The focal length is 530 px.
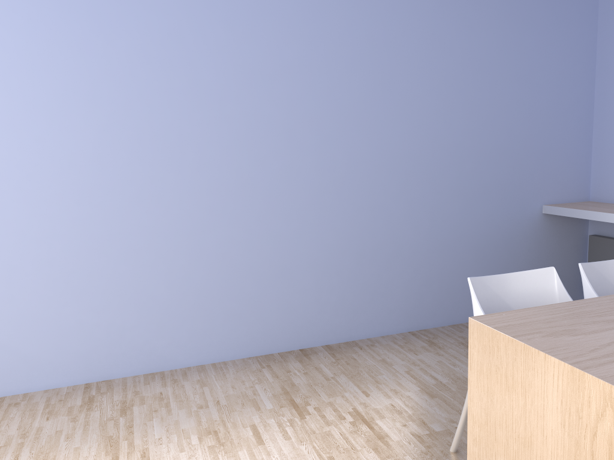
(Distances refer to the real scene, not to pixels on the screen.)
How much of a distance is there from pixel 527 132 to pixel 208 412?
2957 mm

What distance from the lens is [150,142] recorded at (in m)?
3.09

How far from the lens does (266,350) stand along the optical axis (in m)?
3.50

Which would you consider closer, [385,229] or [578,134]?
[385,229]

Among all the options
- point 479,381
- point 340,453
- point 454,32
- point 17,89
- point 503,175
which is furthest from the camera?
point 503,175

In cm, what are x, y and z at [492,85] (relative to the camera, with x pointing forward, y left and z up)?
(378, -132, 103)

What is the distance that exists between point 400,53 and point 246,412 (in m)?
2.44

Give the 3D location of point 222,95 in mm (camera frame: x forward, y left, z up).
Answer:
(3189, 505, 807)

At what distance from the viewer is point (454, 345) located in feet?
11.6

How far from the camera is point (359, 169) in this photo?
11.6 ft

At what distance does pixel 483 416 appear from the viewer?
6.11 ft

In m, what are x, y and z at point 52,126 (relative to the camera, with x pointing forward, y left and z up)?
(2.92, 1.40, 0.57)

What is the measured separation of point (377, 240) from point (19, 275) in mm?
2205

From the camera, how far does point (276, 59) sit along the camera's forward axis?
326cm

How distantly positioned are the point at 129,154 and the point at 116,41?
62 cm

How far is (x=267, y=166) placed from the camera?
333cm

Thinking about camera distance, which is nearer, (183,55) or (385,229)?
(183,55)

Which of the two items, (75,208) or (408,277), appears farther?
(408,277)

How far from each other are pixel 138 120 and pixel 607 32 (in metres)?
3.42

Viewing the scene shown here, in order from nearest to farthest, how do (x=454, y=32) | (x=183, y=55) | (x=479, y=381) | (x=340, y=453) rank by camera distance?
(x=479, y=381) < (x=340, y=453) < (x=183, y=55) < (x=454, y=32)

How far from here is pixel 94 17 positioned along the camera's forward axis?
291 cm

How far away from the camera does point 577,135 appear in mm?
4083

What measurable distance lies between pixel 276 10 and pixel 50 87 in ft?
4.50
